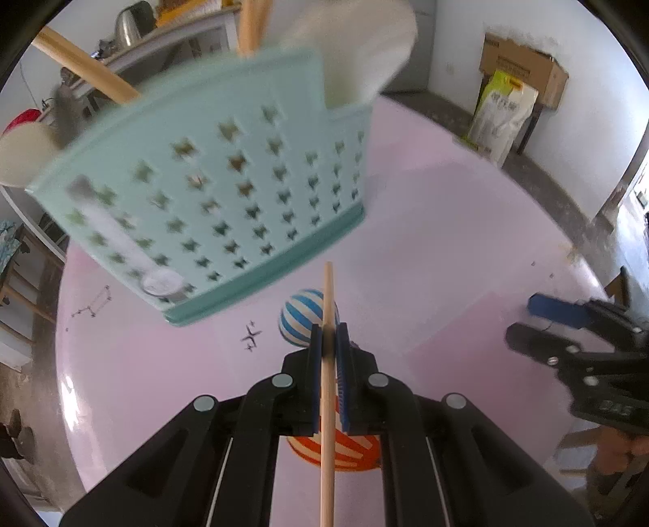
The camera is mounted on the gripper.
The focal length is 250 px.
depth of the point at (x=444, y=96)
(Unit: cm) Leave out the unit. 151.7
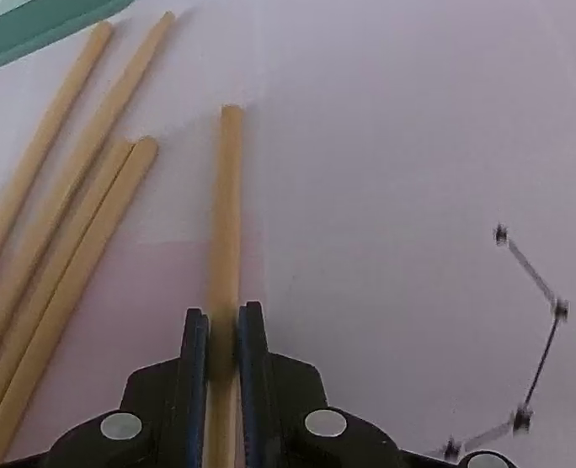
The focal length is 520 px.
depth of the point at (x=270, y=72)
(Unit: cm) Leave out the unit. 15.6
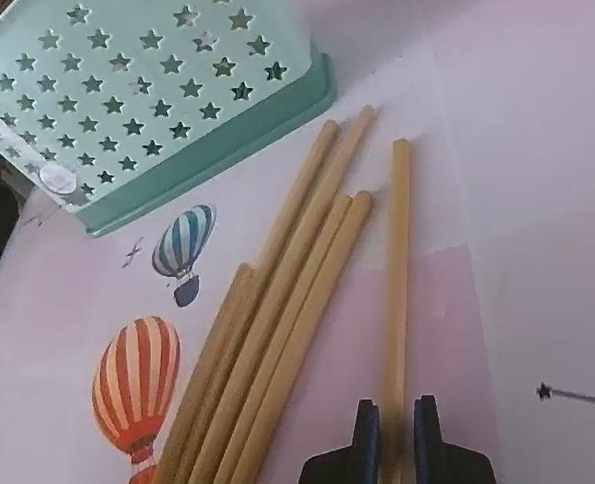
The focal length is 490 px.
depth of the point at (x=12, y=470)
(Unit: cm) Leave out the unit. 20.7
